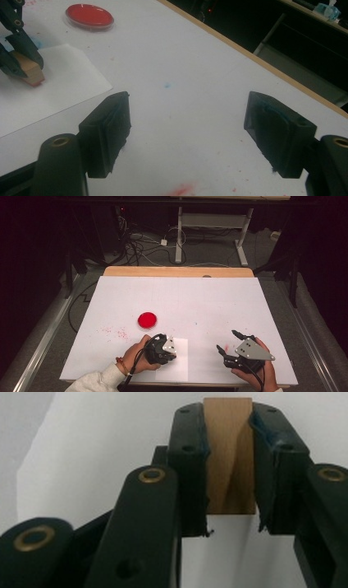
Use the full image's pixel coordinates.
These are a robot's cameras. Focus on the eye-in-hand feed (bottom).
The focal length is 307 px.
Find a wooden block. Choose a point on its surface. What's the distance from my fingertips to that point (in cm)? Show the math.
Where the fingertips would meet: at (223, 436), depth ≈ 10.8 cm
Wooden block: at (230, 453), depth ≈ 10.1 cm
Ahead = object depth - fingertip depth = 10.1 - 10.8 = -0.7 cm
Right of the fingertips ≈ 0.2 cm
Down from the fingertips ≈ 0.6 cm
Straight-line distance = sqrt(ahead^2 + right^2 + down^2) = sqrt((-0.7)^2 + 0.2^2 + 0.6^2) = 0.9 cm
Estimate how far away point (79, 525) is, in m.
0.119
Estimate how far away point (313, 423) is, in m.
0.118
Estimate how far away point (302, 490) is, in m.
0.081
